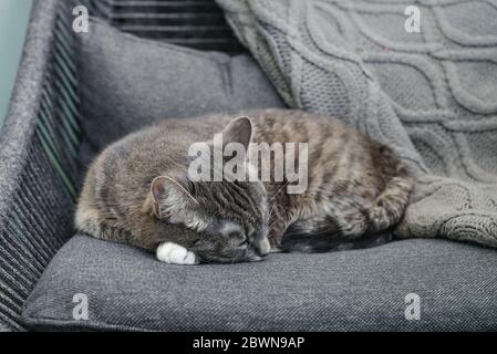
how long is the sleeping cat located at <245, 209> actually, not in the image 40.0 cm
